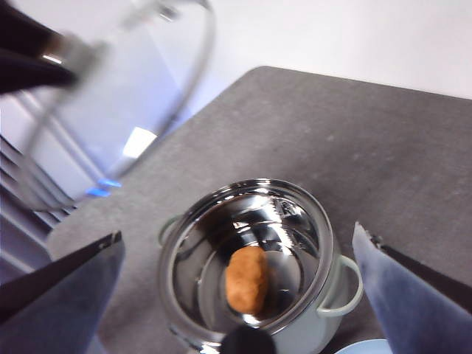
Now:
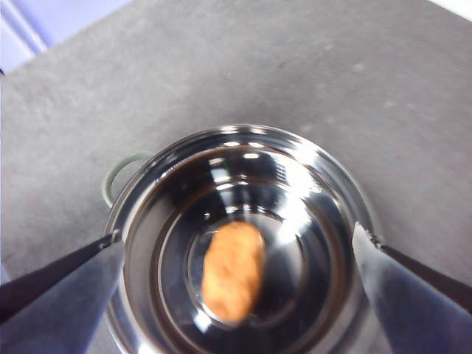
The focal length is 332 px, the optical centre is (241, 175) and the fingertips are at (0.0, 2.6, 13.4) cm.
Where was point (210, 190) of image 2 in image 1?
[234, 235]
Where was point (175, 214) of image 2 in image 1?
[210, 252]
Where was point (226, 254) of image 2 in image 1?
[239, 264]
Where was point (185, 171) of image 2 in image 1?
[211, 222]
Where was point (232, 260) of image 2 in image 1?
[242, 266]
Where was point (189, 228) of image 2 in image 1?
[222, 261]
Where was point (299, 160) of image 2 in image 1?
[266, 193]
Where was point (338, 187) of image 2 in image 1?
[299, 201]
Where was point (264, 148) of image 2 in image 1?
[247, 194]
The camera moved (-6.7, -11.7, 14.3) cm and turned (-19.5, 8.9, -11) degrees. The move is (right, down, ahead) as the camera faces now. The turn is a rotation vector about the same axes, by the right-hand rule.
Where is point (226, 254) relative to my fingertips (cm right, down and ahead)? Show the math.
Same point in image 1: (239, 264)
Lens distortion: small
With the camera's turn undone = (239, 264) rotated by (19.5, -8.9, 11) degrees = (182, 143)
Disparity in y = 143 - 254 = -111 px
Pixels from centre = 143 - 175 = -32 px
Depth = (focal length * move down - pixels from centre * move ahead) / disparity = (332 * (-11.7) - (-32) * 14.3) / (-111) = (-3884.4 - (-457.6)) / (-111) = -3426.8 / (-111) = 30.9 cm
Right of the camera = (x - centre x) * depth / focal length = (226 - 241) * 30.9 / 332 = -1.4 cm
Down from the camera = (y - centre y) * depth / focal length = (254 - 175) * 30.9 / 332 = 7.4 cm
Offset = (right, down, depth) - fingertips = (-1.4, 7.4, 30.9) - (0.0, 2.6, 13.4) = (-1.4, 4.8, 17.5) cm
Would closing now pinch that exact spot? no
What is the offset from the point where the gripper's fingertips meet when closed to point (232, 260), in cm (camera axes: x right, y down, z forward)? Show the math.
Same point in image 1: (242, 266)
Lens distortion: small
With the camera's turn undone = (242, 266) rotated by (19.5, -8.9, 11) degrees = (184, 145)
Disparity in y = 145 - 260 = -115 px
Pixels from centre = 145 - 175 = -30 px
Depth = (focal length * move down - pixels from centre * move ahead) / disparity = (332 * (-11.7) - (-30) * 14.3) / (-115) = (-3884.4 - (-429)) / (-115) = -3455.4 / (-115) = 30.0 cm
Right of the camera = (x - centre x) * depth / focal length = (232 - 241) * 30.0 / 332 = -0.8 cm
Down from the camera = (y - centre y) * depth / focal length = (260 - 175) * 30.0 / 332 = 7.7 cm
Offset = (right, down, depth) - fingertips = (-0.8, 7.7, 30.0) - (0.0, 2.6, 13.4) = (-0.8, 5.1, 16.6) cm
Would closing now pinch that exact spot? no
